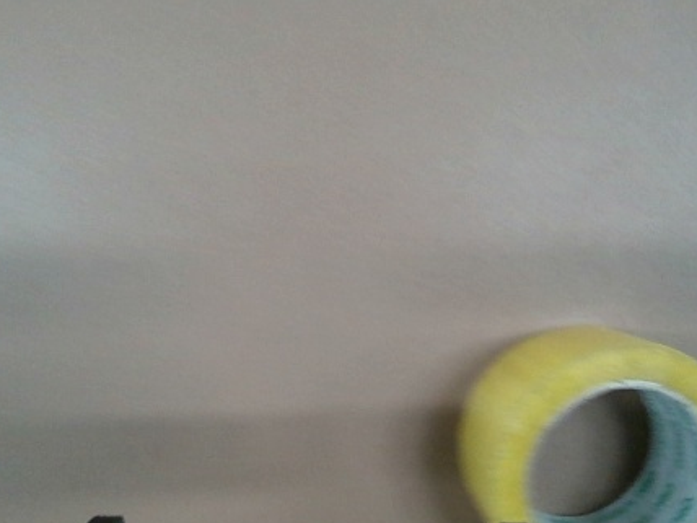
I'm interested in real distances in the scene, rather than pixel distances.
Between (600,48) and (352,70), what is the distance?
4.26 inches

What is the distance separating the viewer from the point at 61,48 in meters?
0.270

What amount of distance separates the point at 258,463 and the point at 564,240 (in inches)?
6.76

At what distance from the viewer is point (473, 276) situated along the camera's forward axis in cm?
28.3

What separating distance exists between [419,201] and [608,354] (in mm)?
101

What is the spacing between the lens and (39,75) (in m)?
0.270

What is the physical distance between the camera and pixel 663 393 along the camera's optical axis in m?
0.239

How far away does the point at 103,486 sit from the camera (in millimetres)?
279

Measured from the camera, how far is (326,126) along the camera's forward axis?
10.90 inches

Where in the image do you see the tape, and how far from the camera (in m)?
(557, 369), 0.235 m

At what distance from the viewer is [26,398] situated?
276mm

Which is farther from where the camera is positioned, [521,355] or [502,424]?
[521,355]

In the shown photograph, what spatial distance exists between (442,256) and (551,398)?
80 millimetres

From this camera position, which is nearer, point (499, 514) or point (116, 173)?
point (499, 514)

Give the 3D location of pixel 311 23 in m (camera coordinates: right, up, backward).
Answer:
(-0.015, 0.099, -0.275)

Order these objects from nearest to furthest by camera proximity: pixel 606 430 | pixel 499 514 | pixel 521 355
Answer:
pixel 499 514 < pixel 521 355 < pixel 606 430

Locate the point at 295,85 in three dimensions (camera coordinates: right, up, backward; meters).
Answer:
(-0.022, 0.074, -0.275)

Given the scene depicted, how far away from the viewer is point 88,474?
0.915 ft
